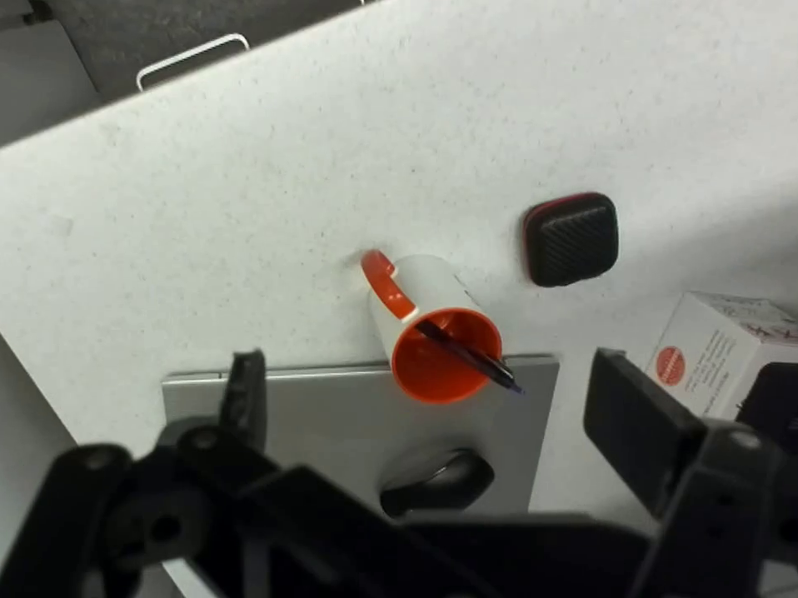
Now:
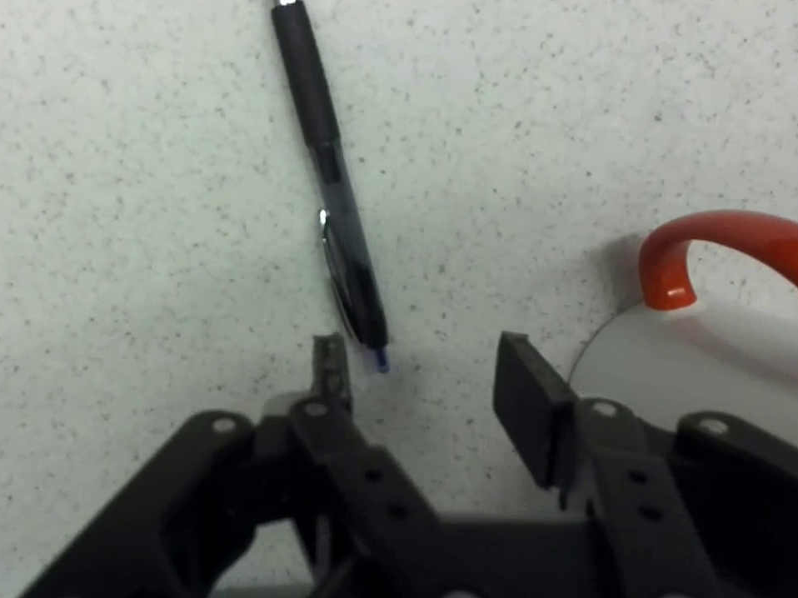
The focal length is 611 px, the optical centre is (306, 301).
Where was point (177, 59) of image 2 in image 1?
[206, 155]
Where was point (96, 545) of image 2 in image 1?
on the gripper
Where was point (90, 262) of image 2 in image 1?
[173, 236]
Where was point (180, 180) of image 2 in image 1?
[209, 202]
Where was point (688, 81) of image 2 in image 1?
[425, 154]
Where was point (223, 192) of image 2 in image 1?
[227, 206]
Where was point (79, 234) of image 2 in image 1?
[169, 224]
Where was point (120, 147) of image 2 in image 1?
[184, 190]
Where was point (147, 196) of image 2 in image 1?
[196, 208]
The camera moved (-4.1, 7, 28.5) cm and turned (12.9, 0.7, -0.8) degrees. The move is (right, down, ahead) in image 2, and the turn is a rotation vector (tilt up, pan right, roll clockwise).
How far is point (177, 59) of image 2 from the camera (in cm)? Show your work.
In image 1: (206, 155)
Lens distortion: small
With the camera's turn undone = (206, 155) rotated by (-12.9, -0.7, 0.8) degrees = (202, 294)
Shift in y = 294 - 59 = 235 px
Pixels from centre = 294 - 301 = -7 px
Depth = (focal length × move down - pixels from centre × move ahead) / shift = (611 × 7 - (-7) × 28.5) / 235 = (4277 - (-199.5)) / 235 = 4476.5 / 235 = 19.0 cm
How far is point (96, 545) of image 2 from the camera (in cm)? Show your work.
In image 1: it moves with the camera, so can't triangulate
Estimated depth ≈ 8.8 cm
